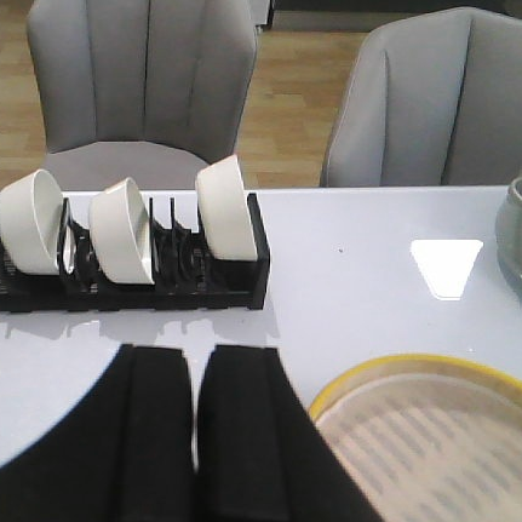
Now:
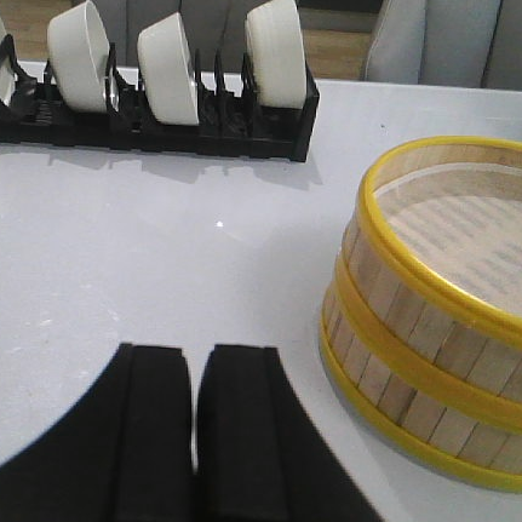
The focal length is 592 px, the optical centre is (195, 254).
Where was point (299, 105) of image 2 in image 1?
[253, 259]
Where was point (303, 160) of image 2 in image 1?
[261, 307]
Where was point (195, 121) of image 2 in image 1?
[149, 280]
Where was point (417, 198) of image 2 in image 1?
[360, 415]
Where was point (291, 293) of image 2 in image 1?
hidden
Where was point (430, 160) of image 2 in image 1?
[370, 376]
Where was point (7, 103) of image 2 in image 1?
out of view
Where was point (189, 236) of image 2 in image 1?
hidden
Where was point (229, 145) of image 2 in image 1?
[186, 299]
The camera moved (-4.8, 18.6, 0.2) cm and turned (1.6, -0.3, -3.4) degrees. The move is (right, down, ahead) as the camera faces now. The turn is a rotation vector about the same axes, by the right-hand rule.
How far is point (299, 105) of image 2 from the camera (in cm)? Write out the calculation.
In image 1: (253, 259)
Lens distortion: small
Without the rotation = (253, 259) rotated by (-1.6, 0.3, 3.4) degrees = (255, 279)
Disparity in y = 279 - 105 = 174 px
Pixels from centre = 279 - 254 = 25 px
Depth = (focal length * move down - pixels from centre * move ahead) / disparity = (592 * 18.6 - 25 * 0.2) / 174 = (11011.2 - 5) / 174 = 11006.2 / 174 = 63.3 cm
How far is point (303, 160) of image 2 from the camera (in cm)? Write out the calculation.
In image 1: (261, 307)
Lens distortion: small
Without the rotation = (261, 307) rotated by (-1.6, 0.3, 3.4) degrees = (261, 328)
Disparity in y = 328 - 160 = 168 px
Pixels from centre = 328 - 254 = 74 px
Depth = (focal length * move down - pixels from centre * move ahead) / disparity = (592 * 18.6 - 74 * 0.2) / 168 = (11011.2 - 14.8) / 168 = 10996.4 / 168 = 65.5 cm
